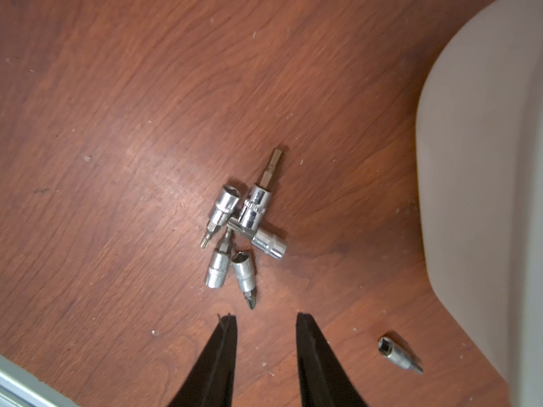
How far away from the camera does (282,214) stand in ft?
0.406

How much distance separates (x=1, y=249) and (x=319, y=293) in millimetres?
180

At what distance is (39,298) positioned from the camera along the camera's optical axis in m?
0.135

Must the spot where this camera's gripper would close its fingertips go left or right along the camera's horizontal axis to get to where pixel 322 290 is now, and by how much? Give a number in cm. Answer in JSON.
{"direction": "right", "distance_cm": 3.1}

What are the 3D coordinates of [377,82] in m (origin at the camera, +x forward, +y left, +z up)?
(0.106, -0.049, 0.052)

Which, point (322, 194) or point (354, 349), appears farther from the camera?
point (354, 349)

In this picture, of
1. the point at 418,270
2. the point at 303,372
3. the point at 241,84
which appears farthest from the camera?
the point at 418,270

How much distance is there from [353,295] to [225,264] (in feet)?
0.258

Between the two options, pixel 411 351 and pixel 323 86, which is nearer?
pixel 323 86

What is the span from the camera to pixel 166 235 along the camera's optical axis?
4.94 inches

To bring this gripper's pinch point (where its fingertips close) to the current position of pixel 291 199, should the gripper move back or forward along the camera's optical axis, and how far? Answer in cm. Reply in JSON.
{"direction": "forward", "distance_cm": 2.6}

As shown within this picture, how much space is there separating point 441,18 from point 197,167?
0.413 ft

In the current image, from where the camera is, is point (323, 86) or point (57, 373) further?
point (57, 373)

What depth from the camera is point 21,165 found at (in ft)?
0.367

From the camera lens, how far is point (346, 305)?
0.141m

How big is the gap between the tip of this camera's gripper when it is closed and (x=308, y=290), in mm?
47

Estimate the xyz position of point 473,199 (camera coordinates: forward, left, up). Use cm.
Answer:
(7.7, -6.7, 0.1)

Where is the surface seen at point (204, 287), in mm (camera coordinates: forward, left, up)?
(135, 40, -46)

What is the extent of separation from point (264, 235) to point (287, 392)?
114 mm

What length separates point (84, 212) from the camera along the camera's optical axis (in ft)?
0.395

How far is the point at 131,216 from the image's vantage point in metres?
0.122

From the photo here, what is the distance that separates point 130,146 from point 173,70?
0.040m

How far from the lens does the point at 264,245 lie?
122mm

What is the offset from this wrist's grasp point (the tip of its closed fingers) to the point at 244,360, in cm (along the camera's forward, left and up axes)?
(5.5, 1.7, -4.6)

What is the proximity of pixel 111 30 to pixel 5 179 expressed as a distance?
0.089m

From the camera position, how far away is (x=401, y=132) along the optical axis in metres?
0.112

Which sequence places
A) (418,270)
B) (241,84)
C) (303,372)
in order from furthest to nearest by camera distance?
(418,270)
(241,84)
(303,372)
